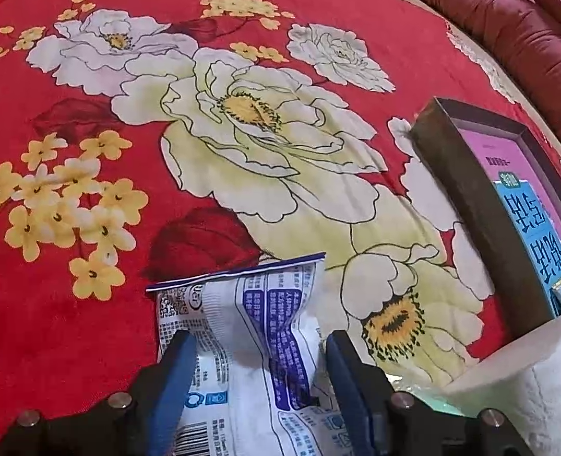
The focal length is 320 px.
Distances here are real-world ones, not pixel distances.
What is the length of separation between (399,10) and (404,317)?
563 mm

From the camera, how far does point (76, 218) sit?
12.5 centimetres

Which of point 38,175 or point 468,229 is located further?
point 468,229

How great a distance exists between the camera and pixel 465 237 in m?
0.192

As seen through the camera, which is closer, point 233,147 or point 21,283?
point 21,283

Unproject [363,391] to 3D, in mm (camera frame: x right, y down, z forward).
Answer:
(24, 45, 79)

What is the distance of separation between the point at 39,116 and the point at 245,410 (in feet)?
0.646

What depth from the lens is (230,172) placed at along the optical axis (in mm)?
164

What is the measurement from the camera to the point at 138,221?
0.134m

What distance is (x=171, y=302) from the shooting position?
0.117 meters

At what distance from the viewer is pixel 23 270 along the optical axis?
0.342ft

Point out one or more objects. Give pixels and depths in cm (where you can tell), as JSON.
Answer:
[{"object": "red blanket", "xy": [5, 334], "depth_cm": 8.9}, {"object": "white packet", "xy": [251, 375], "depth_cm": 10.3}, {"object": "white roll", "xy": [548, 391]}, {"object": "dark tray", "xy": [465, 203], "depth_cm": 20.4}]

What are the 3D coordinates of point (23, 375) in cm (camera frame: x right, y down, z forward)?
(-10.1, 5.6, 8.5)

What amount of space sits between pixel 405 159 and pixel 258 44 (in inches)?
6.38

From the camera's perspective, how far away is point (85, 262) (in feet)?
0.384

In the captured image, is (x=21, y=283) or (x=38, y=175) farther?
(x=38, y=175)

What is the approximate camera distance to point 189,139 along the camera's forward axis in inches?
6.66

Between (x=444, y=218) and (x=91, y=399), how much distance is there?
0.717 ft
